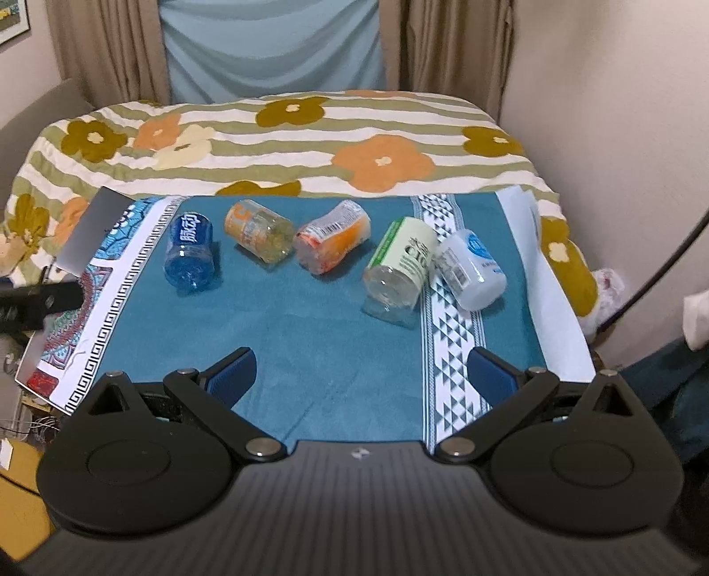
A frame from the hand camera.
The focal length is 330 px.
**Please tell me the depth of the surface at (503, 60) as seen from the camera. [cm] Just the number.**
106.7

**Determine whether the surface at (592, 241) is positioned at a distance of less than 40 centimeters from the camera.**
no

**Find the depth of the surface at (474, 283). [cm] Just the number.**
32.6

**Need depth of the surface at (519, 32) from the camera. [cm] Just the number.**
92.0

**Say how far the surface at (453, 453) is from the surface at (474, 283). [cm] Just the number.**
29.1

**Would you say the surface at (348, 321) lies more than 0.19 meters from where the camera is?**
yes

